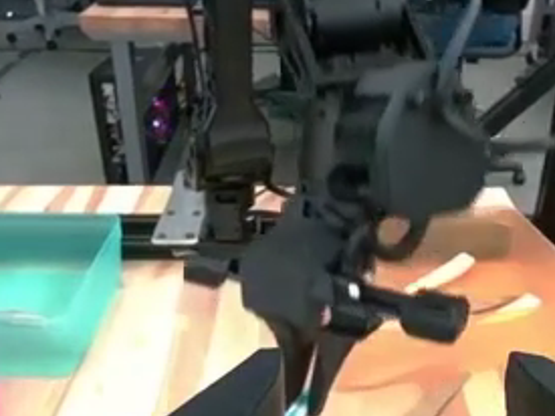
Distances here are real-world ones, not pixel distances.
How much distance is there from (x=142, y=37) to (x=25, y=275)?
52.52 inches

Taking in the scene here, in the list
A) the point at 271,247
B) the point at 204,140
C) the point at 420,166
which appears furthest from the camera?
the point at 204,140

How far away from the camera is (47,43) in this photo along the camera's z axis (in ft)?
15.340

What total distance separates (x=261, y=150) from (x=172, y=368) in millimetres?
236

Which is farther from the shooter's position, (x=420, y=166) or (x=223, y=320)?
(x=223, y=320)

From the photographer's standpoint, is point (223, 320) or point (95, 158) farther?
point (95, 158)

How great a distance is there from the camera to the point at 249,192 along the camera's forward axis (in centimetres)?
72.8

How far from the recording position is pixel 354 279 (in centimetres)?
37.6

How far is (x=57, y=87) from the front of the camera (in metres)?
4.016

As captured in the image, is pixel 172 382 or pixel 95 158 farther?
pixel 95 158

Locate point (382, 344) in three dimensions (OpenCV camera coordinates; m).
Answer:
(0.087, 0.113, 0.528)

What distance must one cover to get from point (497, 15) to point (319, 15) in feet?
7.315

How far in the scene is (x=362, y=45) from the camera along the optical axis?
1.251ft

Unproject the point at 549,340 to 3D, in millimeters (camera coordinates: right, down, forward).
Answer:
(243, 118, 556)

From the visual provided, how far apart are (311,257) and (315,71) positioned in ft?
0.334

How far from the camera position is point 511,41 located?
8.115ft

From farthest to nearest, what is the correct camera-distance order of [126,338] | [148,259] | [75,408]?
[148,259] → [126,338] → [75,408]

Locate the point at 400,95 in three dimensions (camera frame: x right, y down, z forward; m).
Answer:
(0.059, -0.053, 0.314)

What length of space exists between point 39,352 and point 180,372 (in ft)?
0.391

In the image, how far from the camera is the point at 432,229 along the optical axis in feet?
2.314

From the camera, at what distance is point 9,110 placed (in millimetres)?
3708

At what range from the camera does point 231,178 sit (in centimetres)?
71.1

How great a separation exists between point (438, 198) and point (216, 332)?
34.8 cm
